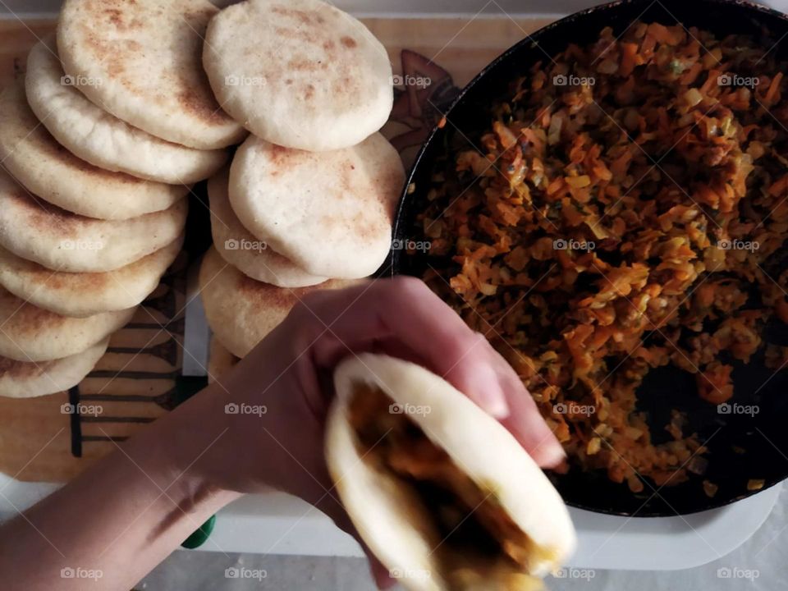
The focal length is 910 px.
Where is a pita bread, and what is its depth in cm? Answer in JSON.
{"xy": [107, 129], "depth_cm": 47.9}
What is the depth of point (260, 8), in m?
0.51
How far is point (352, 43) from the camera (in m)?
0.51
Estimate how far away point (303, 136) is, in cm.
48.7
